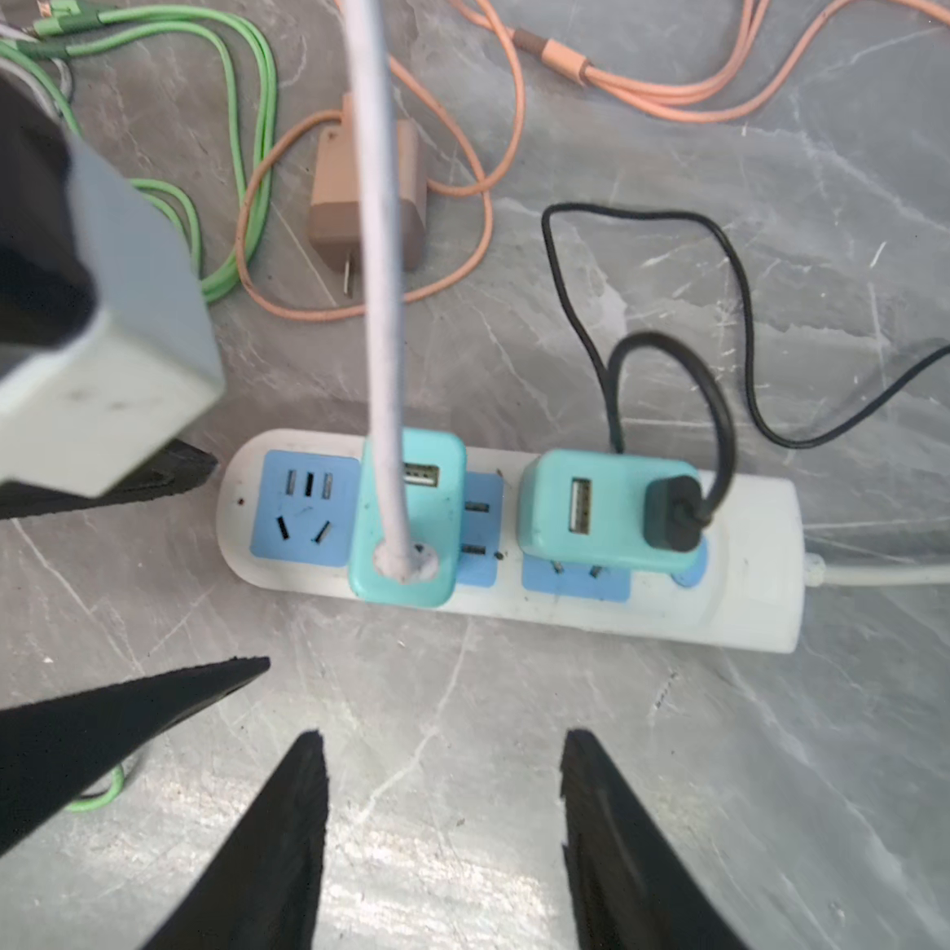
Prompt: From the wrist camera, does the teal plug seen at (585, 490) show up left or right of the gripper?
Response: Right, I think.

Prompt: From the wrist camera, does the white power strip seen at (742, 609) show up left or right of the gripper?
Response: Right, I think.

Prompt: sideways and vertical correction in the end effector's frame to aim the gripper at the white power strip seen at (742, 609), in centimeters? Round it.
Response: It's 9 centimeters to the right and 3 centimeters down.

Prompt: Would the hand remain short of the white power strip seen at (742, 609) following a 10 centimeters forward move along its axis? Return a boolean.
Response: false

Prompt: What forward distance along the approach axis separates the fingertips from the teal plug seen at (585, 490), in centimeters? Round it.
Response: Something like 5 centimeters.

